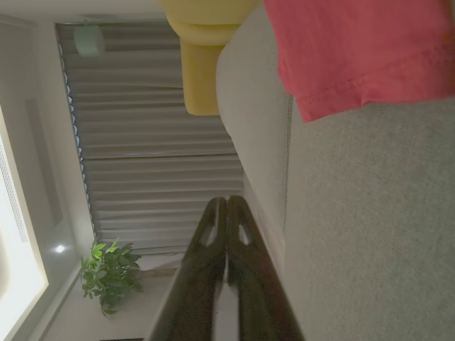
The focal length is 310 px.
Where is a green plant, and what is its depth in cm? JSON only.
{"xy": [111, 268], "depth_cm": 345.4}
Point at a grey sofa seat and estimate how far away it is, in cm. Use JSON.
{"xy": [444, 201], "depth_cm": 14.3}
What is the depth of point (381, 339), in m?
0.195
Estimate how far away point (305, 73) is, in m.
0.191
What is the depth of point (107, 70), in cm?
348.3
